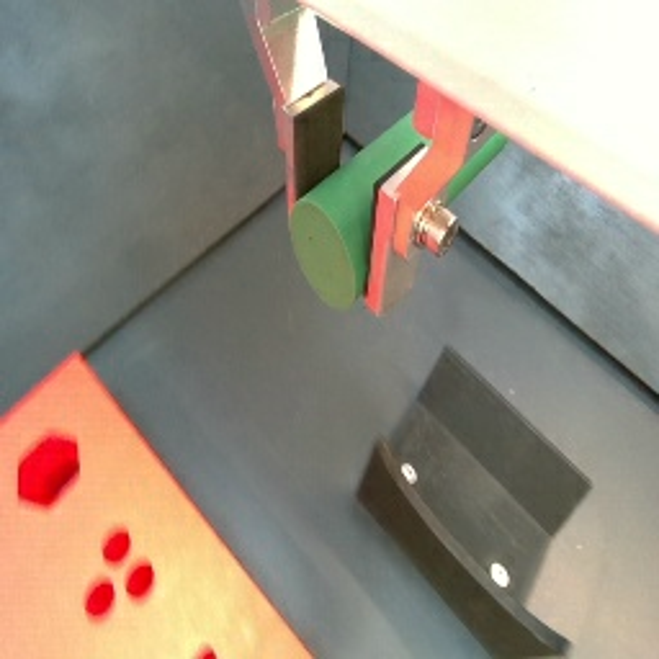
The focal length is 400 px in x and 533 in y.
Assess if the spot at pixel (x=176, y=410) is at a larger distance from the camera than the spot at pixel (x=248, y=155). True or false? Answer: false
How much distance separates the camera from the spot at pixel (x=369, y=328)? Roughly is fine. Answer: Close to 0.35 metres.
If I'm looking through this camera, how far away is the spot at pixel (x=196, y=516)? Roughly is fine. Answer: Looks like 0.23 metres.
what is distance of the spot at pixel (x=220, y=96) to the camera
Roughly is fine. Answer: Approximately 0.36 metres.
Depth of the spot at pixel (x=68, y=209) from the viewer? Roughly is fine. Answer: Somewhere near 0.30 metres.
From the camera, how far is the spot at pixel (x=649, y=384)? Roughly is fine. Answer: Estimated at 0.34 metres.
